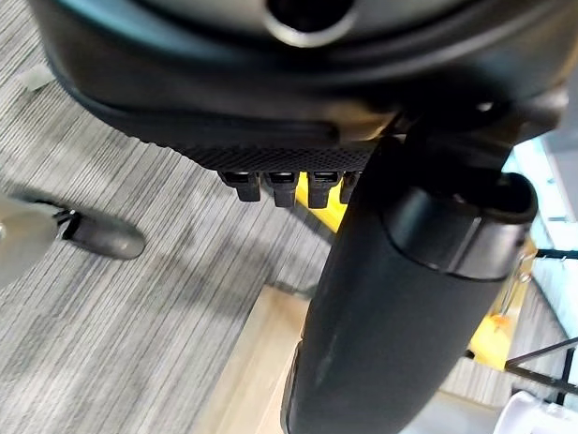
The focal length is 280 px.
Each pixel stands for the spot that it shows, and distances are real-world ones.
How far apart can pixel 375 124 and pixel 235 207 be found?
1.918 feet

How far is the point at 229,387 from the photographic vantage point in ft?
1.903

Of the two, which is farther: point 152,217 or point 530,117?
point 152,217

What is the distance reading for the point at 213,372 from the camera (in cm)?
61.4

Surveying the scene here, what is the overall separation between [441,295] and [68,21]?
0.093 metres

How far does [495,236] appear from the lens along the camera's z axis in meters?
0.061

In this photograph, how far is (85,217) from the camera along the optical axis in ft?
1.600

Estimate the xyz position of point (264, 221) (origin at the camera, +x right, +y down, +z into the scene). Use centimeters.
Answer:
(-5.7, 1.2, 66.8)

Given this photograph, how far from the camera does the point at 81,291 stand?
0.504 m

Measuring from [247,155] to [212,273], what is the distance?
1.800ft

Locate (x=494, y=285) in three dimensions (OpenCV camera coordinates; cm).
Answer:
(5.2, 1.7, 6.9)

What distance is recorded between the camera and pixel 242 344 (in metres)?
0.622

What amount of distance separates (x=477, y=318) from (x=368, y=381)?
42 millimetres

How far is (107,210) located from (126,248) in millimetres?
74

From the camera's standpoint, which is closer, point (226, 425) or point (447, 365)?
point (447, 365)

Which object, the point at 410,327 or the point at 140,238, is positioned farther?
the point at 140,238

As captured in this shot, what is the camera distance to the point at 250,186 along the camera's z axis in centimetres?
17.1

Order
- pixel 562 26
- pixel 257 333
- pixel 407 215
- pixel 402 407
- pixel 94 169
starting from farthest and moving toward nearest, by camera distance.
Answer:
pixel 257 333 → pixel 94 169 → pixel 402 407 → pixel 407 215 → pixel 562 26

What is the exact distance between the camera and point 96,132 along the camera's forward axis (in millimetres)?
507

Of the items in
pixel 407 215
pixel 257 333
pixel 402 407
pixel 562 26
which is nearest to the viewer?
pixel 562 26

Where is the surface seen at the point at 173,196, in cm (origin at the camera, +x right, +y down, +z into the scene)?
(-22.4, -3.9, 57.0)

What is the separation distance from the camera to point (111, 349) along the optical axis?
1.720 feet

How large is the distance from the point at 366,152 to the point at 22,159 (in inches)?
22.66
